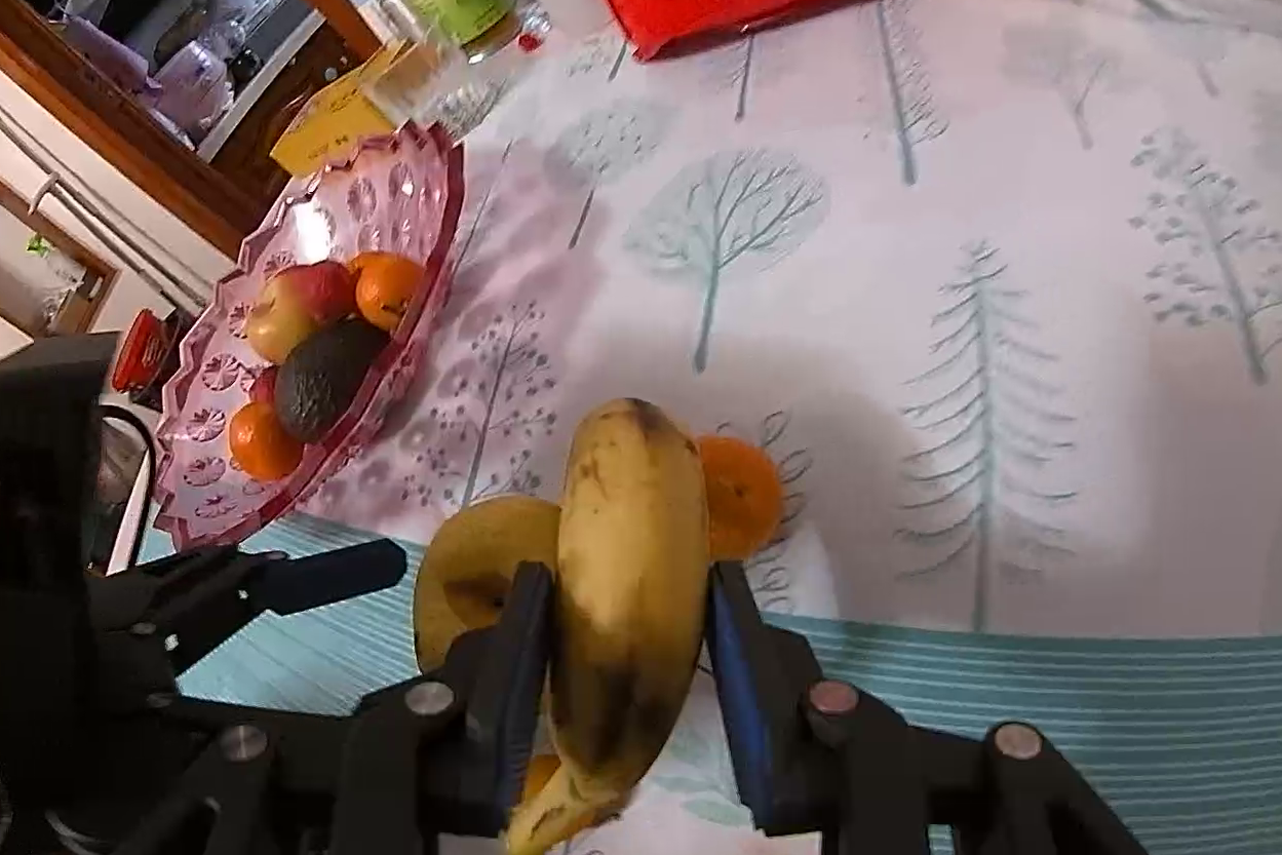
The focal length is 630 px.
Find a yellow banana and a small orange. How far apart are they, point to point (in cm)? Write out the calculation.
Yellow banana: pixel (633, 534), depth ~ 11.4 cm
Small orange: pixel (741, 478), depth ~ 19.0 cm
Gap across the image ~ 3.4 cm
Depth gap = 19.0 - 11.4 = 7.6 cm
Total distance = sqrt(gap across the image**2 + depth gap**2) = sqrt(3.4**2 + 7.6**2) = 8.3 cm
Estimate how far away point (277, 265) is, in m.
0.391
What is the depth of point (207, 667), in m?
0.310
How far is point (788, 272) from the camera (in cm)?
24.7
